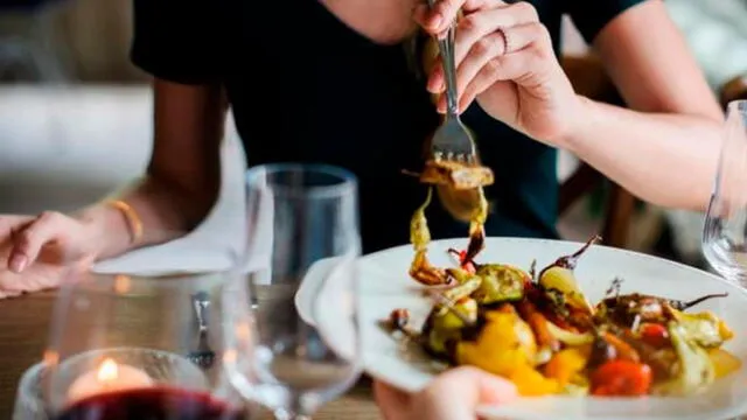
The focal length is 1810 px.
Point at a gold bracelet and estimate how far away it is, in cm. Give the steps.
Pixel: (130, 218)
Edge pixels: (117, 200), (141, 238)
Apparent size = √((141 − 117)² + (238 − 200)²) = 45 px
True size ≈ 3.7 cm
Distance from the camera = focal length × true size / apparent size = 1810 × 3.7 / 45 = 148.8 cm
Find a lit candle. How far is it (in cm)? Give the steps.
Pixel: (109, 380)
Edge pixels: (70, 387), (146, 373)
Apparent size = √((146 − 70)² + (387 − 373)²) = 77 px
True size ≈ 3.9 cm
Distance from the camera = focal length × true size / apparent size = 1810 × 3.9 / 77 = 91.7 cm
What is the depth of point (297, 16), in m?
1.512
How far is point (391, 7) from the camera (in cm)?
149.7
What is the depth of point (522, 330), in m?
1.040
